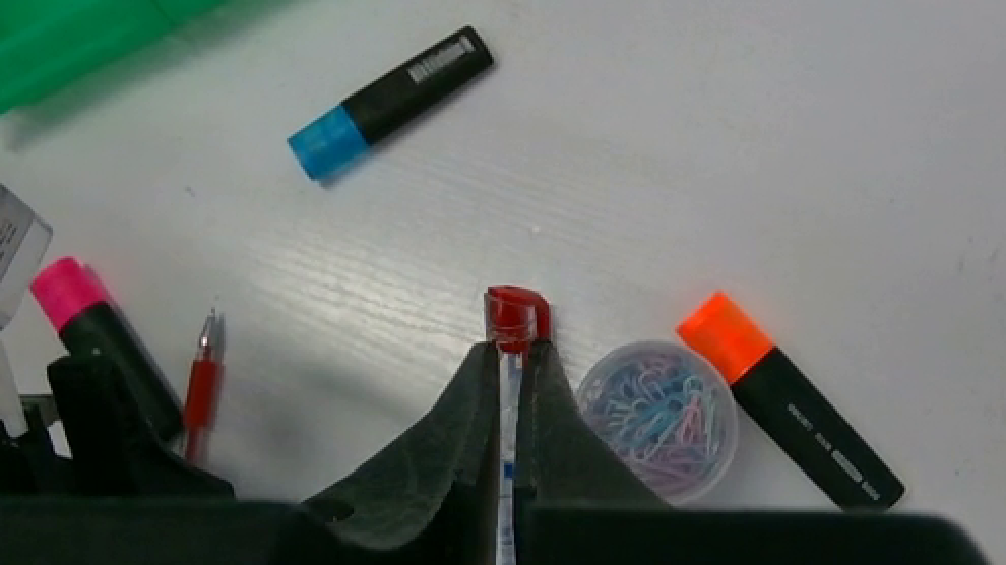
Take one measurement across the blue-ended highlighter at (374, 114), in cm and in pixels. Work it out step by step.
Real size ≈ 10.3 cm
Edge pixels: (301, 165), (480, 41)
Apparent size = √((480 - 301)² + (165 - 41)²) = 218 px
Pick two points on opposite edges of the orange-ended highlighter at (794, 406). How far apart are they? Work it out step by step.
Real size ≈ 2.5 cm
Edge pixels: (768, 432), (814, 389)
Apparent size = √((814 - 768)² + (432 - 389)²) = 63 px
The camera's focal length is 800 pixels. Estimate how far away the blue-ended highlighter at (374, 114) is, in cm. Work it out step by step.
Depth = focal length · real size / apparent size = 800 · 10.3 / 218 = 37.8 cm
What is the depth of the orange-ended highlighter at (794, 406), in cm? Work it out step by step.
Depth = focal length · real size / apparent size = 800 · 2.5 / 63 = 31.7 cm
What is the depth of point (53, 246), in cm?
40.3
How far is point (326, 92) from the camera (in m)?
0.400
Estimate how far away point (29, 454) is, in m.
0.235
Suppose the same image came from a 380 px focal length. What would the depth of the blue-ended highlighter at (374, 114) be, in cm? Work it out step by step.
Depth = focal length · real size / apparent size = 380 · 10.3 / 218 = 18.0 cm
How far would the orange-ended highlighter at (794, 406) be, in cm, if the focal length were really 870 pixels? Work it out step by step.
Depth = focal length · real size / apparent size = 870 · 2.5 / 63 = 34.5 cm
